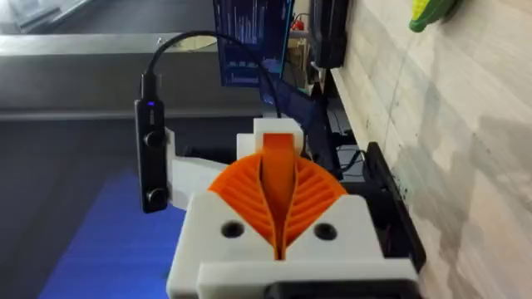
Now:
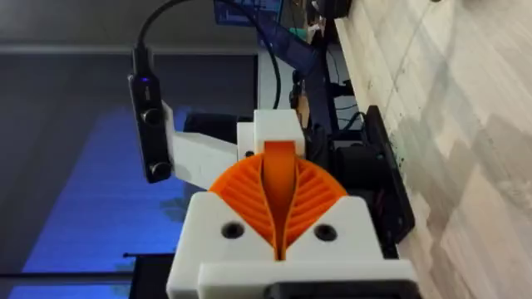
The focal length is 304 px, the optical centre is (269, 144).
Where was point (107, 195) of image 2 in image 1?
[106, 259]
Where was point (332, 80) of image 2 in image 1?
[333, 131]
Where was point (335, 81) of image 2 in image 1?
[336, 131]
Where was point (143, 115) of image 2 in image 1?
[145, 139]
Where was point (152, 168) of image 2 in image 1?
[149, 194]
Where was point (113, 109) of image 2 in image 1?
[120, 169]
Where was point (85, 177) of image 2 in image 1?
[85, 239]
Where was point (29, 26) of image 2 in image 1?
[49, 94]
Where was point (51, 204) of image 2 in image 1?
[46, 270]
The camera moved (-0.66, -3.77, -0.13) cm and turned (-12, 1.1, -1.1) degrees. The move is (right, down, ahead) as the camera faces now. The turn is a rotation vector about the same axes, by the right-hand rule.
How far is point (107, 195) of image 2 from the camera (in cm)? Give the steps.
In image 1: (106, 259)
Lens distortion: small
Corrected for the turn = (106, 259) rotated by (12, -1.1, 1.1) degrees = (106, 188)
Parallax in y = 188 - 195 = -7 px, too small to triangulate
Depth ≈ 186.1 cm
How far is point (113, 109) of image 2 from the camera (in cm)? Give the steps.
In image 1: (120, 169)
Lens distortion: small
Corrected for the turn = (120, 169) rotated by (12, -1.1, 1.1) degrees = (112, 102)
Parallax in y = 102 - 109 = -7 px, too small to triangulate
Depth ≈ 203.7 cm
